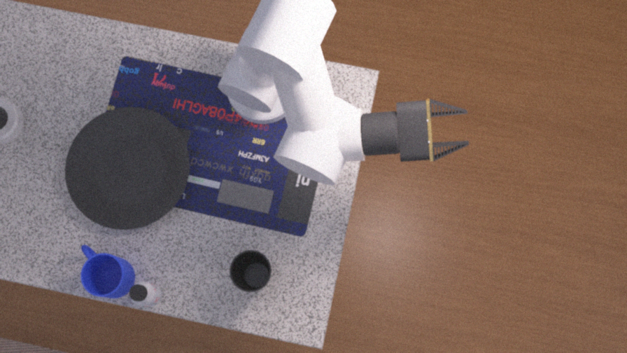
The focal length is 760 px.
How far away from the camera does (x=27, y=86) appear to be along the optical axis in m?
1.53

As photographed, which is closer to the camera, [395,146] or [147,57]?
[395,146]

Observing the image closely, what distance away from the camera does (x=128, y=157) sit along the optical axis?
149.4 cm

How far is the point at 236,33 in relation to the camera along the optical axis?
2.45 meters

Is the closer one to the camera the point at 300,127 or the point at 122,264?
the point at 300,127

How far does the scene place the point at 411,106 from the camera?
1.18 meters

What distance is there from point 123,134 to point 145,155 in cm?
6.3

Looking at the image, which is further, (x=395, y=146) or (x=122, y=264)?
(x=122, y=264)

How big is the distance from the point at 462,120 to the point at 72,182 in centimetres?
130.5

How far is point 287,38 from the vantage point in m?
1.08

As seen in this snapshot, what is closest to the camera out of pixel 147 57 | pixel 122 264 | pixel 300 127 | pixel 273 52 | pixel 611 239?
pixel 273 52

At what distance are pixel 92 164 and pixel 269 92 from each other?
1.299ft

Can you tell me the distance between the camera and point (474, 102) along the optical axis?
237.8cm

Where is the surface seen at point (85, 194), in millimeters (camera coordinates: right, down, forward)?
(-441, 34, 1472)

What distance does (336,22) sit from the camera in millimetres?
2445

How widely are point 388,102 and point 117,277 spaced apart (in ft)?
3.91

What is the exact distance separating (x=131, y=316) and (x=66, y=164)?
92.1 centimetres

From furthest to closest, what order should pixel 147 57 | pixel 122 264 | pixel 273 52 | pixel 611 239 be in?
pixel 611 239 > pixel 147 57 > pixel 122 264 > pixel 273 52

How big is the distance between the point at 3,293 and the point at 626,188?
1913 mm

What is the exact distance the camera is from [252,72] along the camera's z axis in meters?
1.28

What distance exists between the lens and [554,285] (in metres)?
2.26

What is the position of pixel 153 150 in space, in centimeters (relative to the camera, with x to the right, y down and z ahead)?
(-31.4, -5.0, 149.5)

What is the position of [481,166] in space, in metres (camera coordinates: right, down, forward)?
(0.516, -0.031, 2.337)
